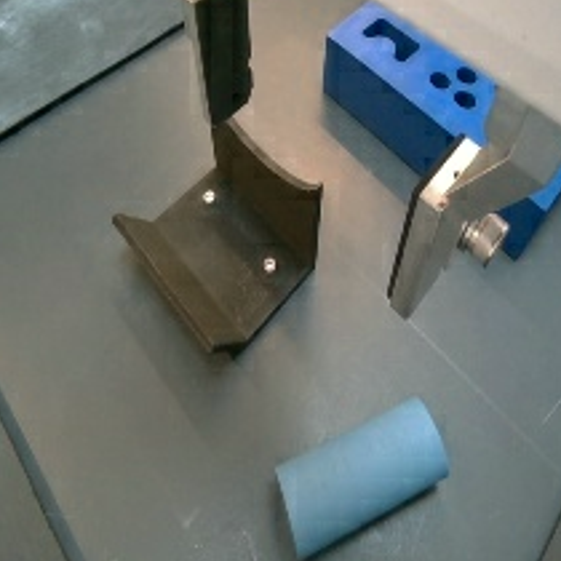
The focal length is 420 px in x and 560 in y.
The camera is separated from point column 207, row 311 by 30.0 centimetres.
Point column 113, row 324 appears at a camera distance of 32.1 centimetres.
Along the camera's viewing axis, point column 428, row 436 is 25.4 centimetres out.
In this image, the depth of point column 252, row 434 is roughly 28.6 centimetres.
From the camera's viewpoint, the closer of point column 313, row 25 and point column 468, row 484 is point column 468, row 484.
The picture puts point column 124, row 161 at a depth of 39.2 centimetres.
A straight line from point column 252, row 434 to point column 313, row 25 would be 37.1 centimetres long.
